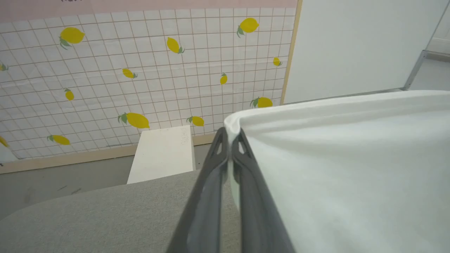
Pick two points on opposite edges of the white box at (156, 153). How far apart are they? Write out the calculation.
True size ≈ 23.6 cm
Edge pixels: (134, 157), (193, 147)
Size in the image = √((193 - 134)² + (157 - 147)²) = 60 px
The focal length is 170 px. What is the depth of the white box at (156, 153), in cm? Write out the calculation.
Depth = focal length · true size / size in the image = 170 · 23.6 / 60 = 66.9 cm
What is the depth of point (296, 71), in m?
0.985
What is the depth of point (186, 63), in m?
0.675
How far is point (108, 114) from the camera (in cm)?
72.5
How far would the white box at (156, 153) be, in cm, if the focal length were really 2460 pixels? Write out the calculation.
Depth = focal length · true size / size in the image = 2460 · 23.6 / 60 = 967.6 cm
